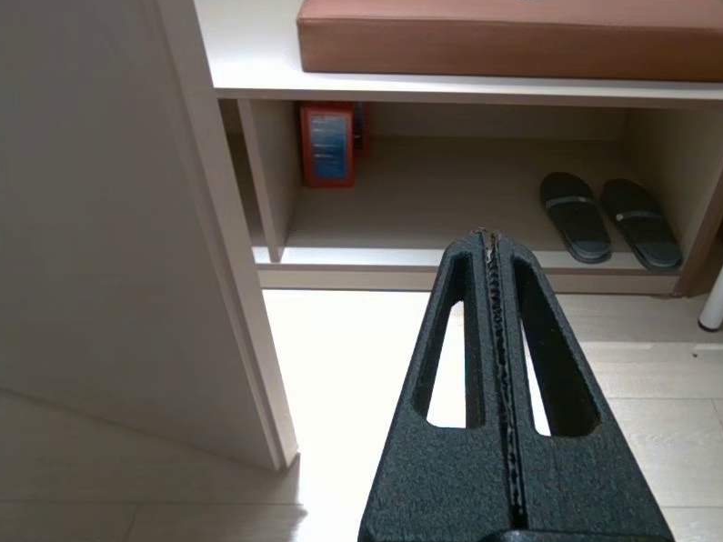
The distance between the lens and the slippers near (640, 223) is 111.7 centimeters.
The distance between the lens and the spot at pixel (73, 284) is 73.9 centimeters.
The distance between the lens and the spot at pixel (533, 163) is 132.1 centimeters.
